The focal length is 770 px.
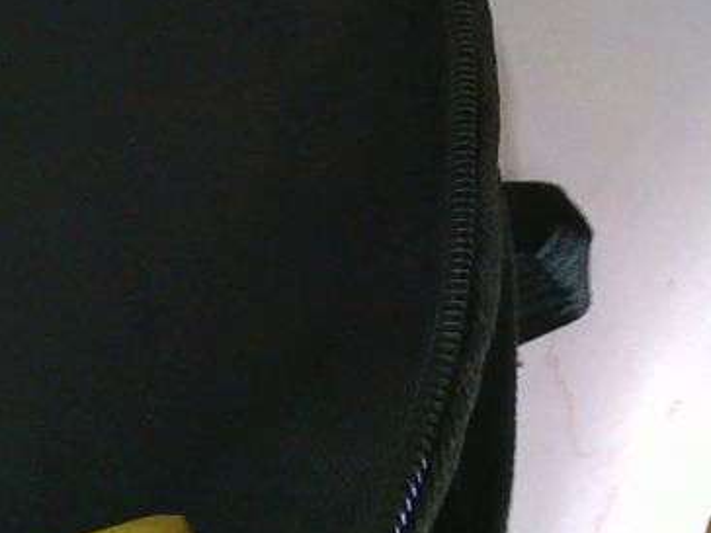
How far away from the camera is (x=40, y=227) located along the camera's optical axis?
16.6cm

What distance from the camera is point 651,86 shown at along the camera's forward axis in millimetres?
218

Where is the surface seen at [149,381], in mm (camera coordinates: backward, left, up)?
(-159, 41, -23)

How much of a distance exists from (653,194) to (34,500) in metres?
0.176

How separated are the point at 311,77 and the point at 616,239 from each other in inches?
4.39

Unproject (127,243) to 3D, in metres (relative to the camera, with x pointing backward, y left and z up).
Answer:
(-0.163, 0.046, 0.005)

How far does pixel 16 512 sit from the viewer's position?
0.530 feet

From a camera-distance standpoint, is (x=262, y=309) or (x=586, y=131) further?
(x=586, y=131)

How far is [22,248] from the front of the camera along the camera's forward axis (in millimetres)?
166

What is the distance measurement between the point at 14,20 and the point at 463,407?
13.0 cm

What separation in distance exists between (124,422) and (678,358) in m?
0.153

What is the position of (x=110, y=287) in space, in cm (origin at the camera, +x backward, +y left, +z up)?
(-16.3, 5.0, -0.4)

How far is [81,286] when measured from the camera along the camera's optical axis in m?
0.164

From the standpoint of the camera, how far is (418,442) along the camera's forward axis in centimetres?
9.3

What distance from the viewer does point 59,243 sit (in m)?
0.165

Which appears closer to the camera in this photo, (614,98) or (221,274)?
(221,274)

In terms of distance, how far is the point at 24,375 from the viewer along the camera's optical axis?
0.539ft

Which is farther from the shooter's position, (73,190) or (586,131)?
(586,131)

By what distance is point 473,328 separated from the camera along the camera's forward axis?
101mm

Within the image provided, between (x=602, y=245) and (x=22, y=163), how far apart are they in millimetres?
150
